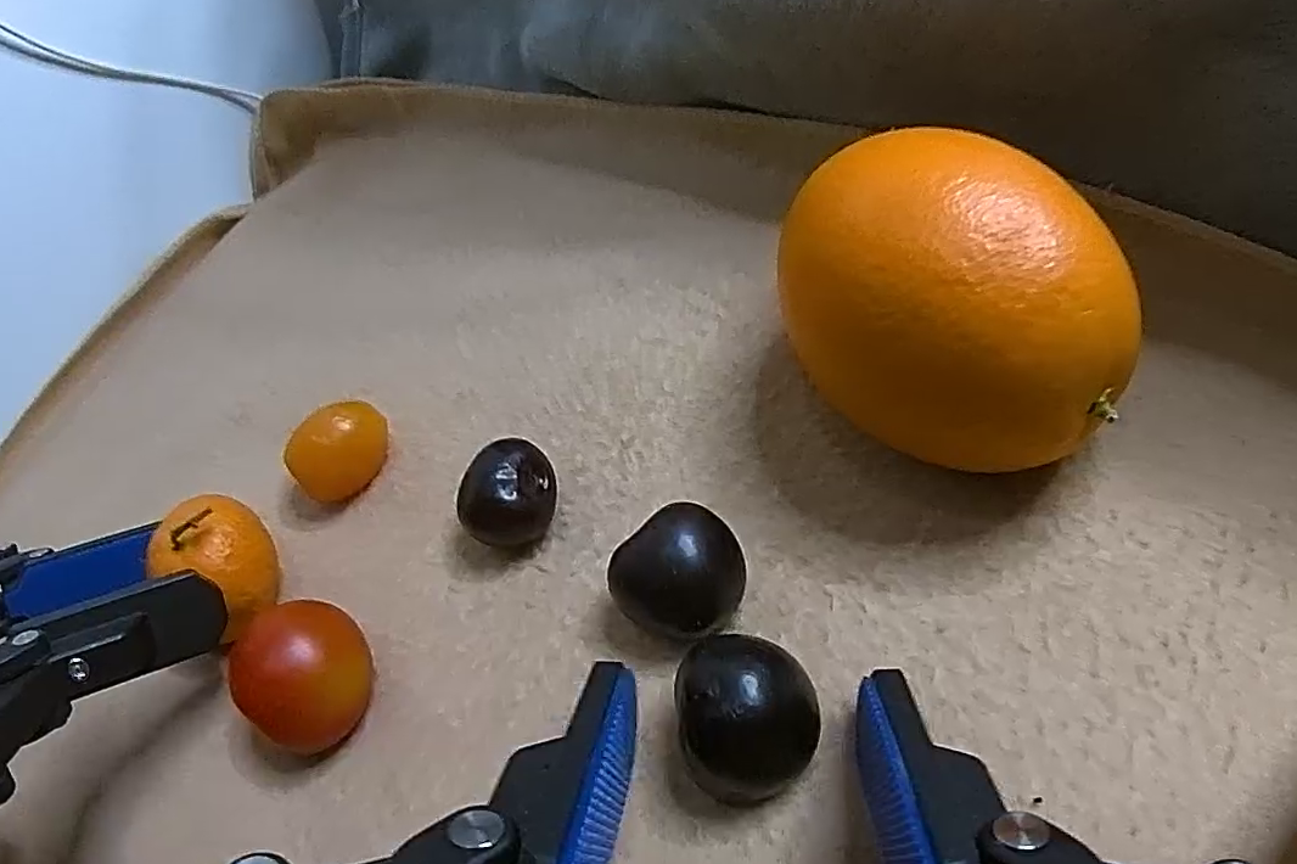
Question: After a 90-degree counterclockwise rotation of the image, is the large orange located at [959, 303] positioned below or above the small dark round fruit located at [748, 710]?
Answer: above

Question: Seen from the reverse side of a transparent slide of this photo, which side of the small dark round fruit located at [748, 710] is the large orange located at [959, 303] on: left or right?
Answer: left

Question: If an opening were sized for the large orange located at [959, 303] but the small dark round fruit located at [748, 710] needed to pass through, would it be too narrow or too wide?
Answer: too wide

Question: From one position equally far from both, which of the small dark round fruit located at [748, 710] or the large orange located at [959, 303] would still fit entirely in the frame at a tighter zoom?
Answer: the small dark round fruit

